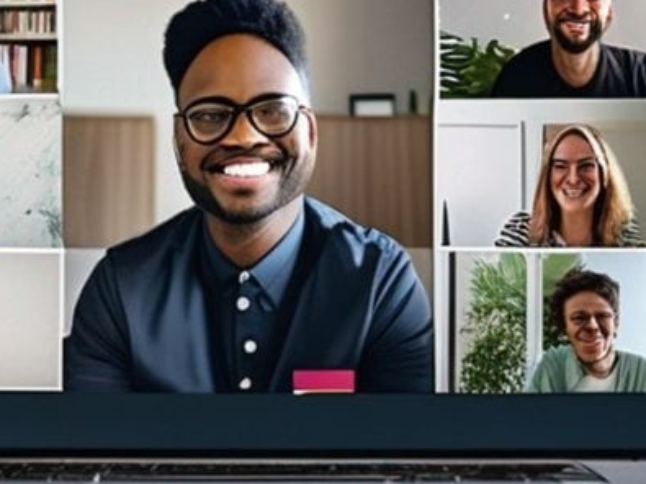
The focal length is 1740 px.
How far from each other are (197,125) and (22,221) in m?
0.09

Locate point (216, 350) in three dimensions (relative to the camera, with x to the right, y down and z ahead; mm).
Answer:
(-48, 49, 780)

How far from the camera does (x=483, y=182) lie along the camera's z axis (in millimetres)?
781

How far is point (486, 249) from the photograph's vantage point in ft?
2.56

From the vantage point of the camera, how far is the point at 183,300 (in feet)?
2.57

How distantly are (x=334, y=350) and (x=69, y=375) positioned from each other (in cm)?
12

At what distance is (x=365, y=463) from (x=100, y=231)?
0.16m

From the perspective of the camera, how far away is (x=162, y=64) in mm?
777

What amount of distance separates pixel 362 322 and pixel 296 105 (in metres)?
0.10

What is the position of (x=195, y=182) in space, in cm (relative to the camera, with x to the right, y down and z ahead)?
(-6, -3, 77)

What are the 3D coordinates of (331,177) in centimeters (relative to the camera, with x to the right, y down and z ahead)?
(0, -3, 77)

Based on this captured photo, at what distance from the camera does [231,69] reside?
30.8 inches

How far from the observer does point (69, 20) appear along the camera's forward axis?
77cm

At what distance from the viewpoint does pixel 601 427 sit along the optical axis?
786 mm

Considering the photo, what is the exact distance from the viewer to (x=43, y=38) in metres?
0.77

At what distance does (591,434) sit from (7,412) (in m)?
0.26

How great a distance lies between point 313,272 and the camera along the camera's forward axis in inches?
30.9

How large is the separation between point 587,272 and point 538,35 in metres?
0.11
